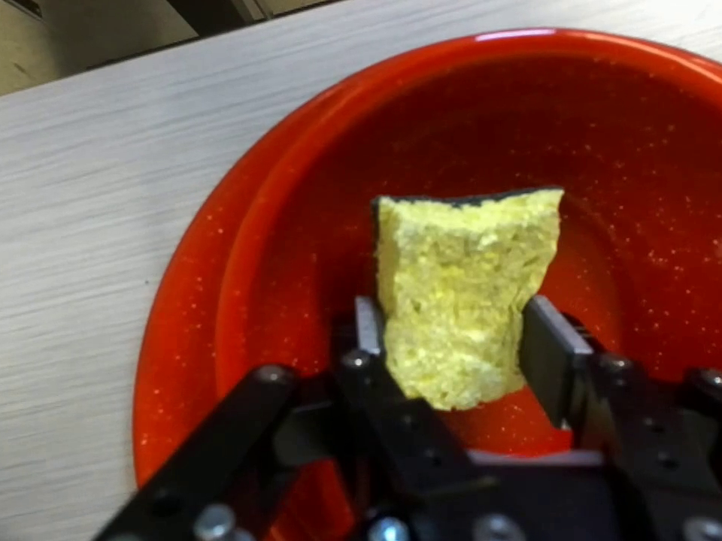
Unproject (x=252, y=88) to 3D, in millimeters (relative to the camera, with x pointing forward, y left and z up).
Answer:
(193, 38, 64)

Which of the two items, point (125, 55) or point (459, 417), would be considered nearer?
point (459, 417)

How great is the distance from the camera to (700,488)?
85mm

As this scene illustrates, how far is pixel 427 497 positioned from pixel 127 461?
16.3 centimetres

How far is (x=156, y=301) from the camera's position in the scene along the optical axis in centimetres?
18.1

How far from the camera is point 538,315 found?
0.16m

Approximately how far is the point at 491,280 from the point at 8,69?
1.32 metres

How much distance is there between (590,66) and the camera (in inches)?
5.99

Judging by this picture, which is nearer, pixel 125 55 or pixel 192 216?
pixel 192 216

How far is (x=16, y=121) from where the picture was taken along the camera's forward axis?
0.20 m

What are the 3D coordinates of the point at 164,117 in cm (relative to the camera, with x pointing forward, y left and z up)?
(19.5, 7.0, 5.5)

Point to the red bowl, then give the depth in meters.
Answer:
[684, 143], 0.163 meters

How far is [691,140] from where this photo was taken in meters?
0.16

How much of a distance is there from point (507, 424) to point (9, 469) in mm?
188

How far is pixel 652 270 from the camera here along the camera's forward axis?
0.607ft

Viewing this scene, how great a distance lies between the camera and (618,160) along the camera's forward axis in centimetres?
17.4

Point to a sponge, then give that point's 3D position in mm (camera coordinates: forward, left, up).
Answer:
[469,264], at (150, -29, 2)

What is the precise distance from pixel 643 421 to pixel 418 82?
102mm

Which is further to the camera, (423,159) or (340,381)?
(423,159)

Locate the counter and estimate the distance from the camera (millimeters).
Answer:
(15, 264), 201 millimeters
